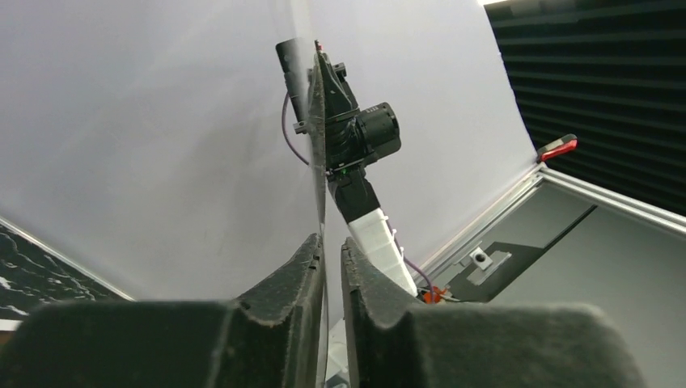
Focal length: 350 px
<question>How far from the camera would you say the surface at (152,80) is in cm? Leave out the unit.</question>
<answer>63.5</answer>
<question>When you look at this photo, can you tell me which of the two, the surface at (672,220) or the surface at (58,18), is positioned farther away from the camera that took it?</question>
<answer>surface at (672,220)</answer>
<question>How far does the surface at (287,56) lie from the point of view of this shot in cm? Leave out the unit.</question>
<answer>45.4</answer>
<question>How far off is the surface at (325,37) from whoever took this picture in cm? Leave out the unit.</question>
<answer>68.5</answer>
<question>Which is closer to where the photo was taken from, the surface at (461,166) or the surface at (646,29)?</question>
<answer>surface at (461,166)</answer>
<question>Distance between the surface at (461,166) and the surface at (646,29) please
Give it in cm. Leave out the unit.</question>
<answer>186.4</answer>
